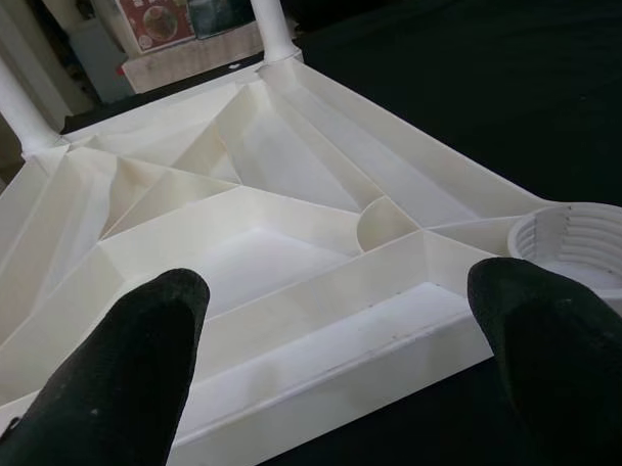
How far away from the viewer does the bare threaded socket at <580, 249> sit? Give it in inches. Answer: 6.4
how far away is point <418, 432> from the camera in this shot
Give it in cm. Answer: 15.4
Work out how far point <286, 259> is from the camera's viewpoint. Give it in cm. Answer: 23.5
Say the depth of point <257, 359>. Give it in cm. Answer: 17.8
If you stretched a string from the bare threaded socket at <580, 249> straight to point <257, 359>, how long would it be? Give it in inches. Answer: 5.4
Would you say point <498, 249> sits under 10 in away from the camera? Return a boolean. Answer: true
